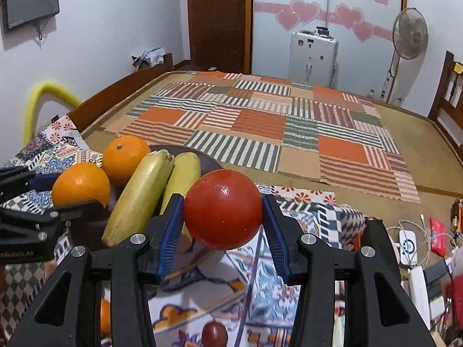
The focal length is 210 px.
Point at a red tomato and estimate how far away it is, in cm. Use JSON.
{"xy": [224, 202], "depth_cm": 10.3}
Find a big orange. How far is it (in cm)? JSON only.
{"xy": [83, 182], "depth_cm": 14.8}
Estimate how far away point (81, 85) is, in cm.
122.5
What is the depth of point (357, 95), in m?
1.01
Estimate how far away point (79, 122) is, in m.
0.69
